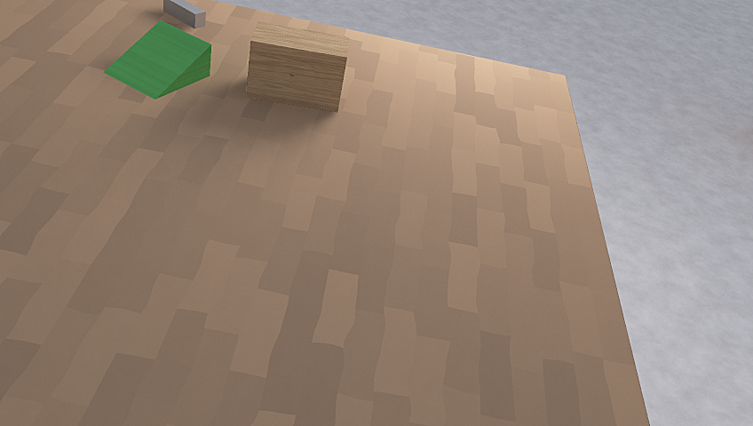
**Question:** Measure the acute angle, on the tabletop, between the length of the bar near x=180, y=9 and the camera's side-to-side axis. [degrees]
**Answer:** Around 39 degrees

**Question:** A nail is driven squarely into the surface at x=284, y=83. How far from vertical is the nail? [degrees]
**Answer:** Around 90 degrees

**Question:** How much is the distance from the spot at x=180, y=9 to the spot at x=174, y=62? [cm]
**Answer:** Around 17.0 cm

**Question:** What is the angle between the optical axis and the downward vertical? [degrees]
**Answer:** Around 54 degrees

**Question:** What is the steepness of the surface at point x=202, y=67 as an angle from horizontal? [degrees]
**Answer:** Around 90 degrees

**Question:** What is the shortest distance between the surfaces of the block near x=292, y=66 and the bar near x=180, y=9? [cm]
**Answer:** Around 14.0 cm

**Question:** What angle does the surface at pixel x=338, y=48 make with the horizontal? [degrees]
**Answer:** Around 0 degrees

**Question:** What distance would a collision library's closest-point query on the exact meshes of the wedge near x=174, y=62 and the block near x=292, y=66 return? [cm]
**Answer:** Around 4.9 cm

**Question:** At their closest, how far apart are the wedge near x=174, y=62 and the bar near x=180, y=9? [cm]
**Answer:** Around 8.6 cm

